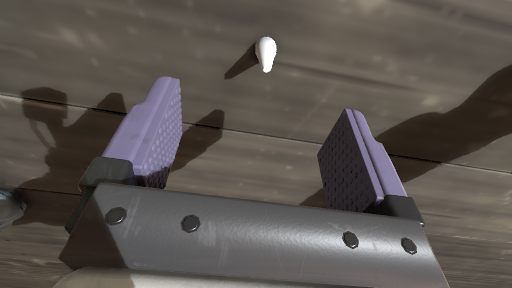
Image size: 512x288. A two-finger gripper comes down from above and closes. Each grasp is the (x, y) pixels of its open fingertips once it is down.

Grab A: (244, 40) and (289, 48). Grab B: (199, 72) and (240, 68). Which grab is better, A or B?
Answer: A

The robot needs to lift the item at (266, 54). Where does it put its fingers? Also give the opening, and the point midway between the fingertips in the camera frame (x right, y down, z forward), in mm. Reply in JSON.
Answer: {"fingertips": [[242, 48], [289, 46]], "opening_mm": 36, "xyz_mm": [7, -72, 181]}

